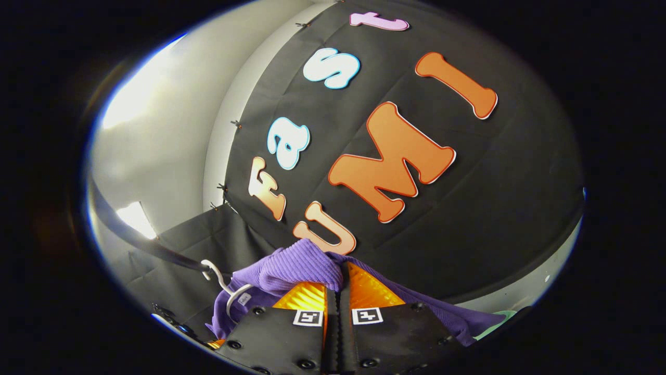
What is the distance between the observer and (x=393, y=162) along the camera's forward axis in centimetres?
51.6

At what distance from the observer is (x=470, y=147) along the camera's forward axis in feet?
1.288

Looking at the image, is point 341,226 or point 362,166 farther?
point 341,226

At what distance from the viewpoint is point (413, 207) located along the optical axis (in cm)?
54.1

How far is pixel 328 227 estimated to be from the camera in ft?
2.322

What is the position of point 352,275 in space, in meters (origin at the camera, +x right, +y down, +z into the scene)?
(0.014, 0.074, 0.116)

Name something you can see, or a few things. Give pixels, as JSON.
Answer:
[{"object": "rail", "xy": [151, 247]}]

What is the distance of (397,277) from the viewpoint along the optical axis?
691 millimetres

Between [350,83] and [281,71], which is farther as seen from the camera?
[281,71]

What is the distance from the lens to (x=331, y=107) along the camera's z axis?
0.536 meters

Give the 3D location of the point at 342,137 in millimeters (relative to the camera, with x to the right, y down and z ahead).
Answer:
(27, -215, 554)

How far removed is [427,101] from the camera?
0.403 meters

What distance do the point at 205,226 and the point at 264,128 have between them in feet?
3.011

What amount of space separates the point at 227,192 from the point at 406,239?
1.075 m

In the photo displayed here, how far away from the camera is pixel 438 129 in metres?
0.422

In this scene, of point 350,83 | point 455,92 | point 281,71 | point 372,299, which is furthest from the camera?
point 281,71

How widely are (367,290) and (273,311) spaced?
6.3 cm

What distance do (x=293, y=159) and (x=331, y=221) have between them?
1.088 ft
